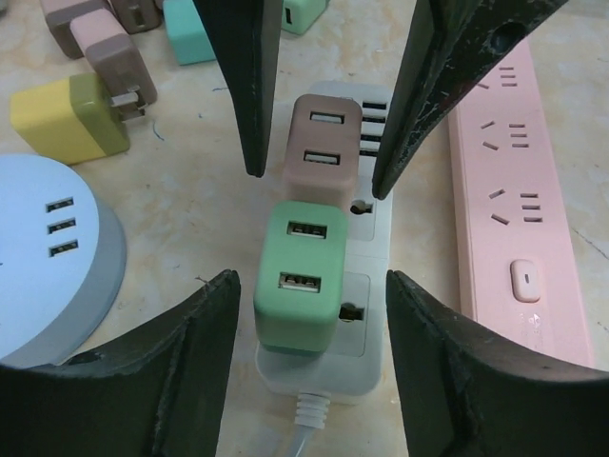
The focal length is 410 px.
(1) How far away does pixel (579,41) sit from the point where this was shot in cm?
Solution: 27.7
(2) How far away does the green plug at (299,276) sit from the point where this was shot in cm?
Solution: 12.3
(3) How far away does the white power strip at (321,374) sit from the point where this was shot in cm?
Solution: 15.3
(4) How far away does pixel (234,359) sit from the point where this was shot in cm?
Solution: 18.6
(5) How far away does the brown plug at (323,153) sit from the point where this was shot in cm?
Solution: 14.2
